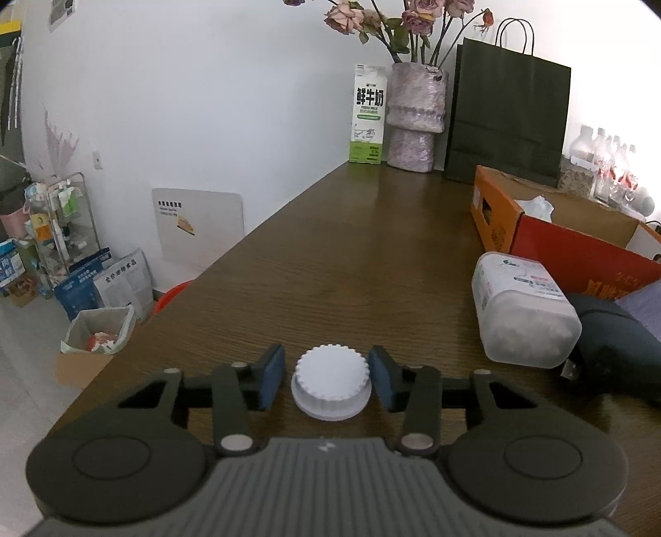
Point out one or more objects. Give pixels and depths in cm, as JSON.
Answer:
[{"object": "orange-and-red cardboard box", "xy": [578, 252], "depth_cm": 20.3}, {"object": "white translucent plastic tub", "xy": [523, 312], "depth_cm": 15.6}, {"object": "white ribbed plastic cap", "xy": [331, 386], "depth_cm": 13.6}, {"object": "dark wood-grain bench", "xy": [351, 248], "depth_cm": 30.3}]

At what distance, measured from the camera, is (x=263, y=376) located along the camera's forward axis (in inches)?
4.24

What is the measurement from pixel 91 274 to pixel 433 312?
144.5 centimetres

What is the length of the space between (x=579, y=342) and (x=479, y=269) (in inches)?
3.74

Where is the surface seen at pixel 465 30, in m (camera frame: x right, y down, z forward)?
(0.326, -0.585, 0.503)

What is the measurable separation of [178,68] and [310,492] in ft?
3.70

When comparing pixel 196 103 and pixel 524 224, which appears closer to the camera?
pixel 524 224

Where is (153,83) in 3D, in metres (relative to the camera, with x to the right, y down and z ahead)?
(-0.619, -0.683, 0.802)

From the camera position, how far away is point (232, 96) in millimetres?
772

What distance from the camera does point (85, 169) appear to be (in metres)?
1.10

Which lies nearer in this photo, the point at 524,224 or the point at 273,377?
the point at 273,377

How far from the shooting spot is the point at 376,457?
2.14 inches

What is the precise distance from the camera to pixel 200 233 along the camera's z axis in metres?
1.06

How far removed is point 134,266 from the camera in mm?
1181

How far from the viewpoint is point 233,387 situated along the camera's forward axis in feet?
0.28

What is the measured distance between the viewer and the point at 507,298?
16.4 centimetres

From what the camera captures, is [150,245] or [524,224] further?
[150,245]

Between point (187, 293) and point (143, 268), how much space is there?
1242 mm
